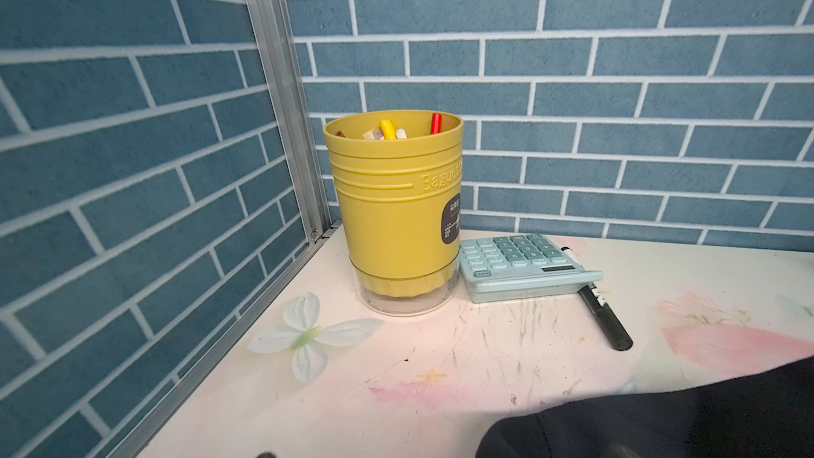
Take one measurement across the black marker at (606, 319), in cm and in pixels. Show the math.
True size ≈ 7.0 cm
Edges: (584, 286), (626, 349)
Size in the image = sqrt((626 - 584)^2 + (349 - 286)^2) = 76 px
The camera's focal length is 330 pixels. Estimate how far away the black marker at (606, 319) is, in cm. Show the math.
Depth = focal length * true size / size in the image = 330 * 7.0 / 76 = 30.4 cm
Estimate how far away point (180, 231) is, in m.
0.329
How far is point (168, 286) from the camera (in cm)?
32.1
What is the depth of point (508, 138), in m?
0.405
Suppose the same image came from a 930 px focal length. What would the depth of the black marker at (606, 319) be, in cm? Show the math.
Depth = focal length * true size / size in the image = 930 * 7.0 / 76 = 85.7 cm
